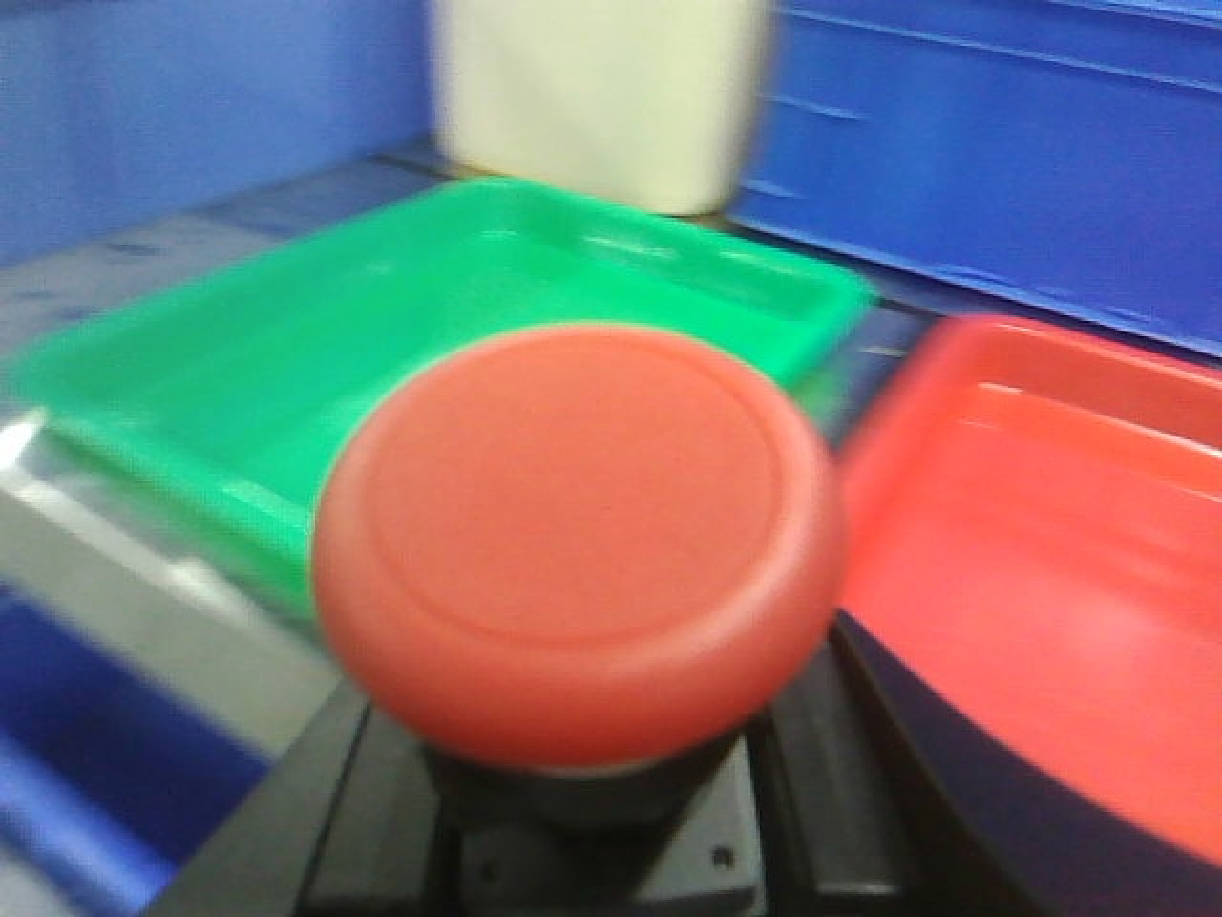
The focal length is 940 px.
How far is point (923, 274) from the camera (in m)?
0.570
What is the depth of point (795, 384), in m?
0.407
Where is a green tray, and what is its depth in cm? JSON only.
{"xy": [218, 392], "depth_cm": 41.3}
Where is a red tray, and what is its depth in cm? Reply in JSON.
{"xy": [1033, 472], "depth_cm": 40.5}
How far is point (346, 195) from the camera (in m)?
0.628
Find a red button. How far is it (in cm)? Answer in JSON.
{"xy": [579, 558], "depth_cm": 7.2}
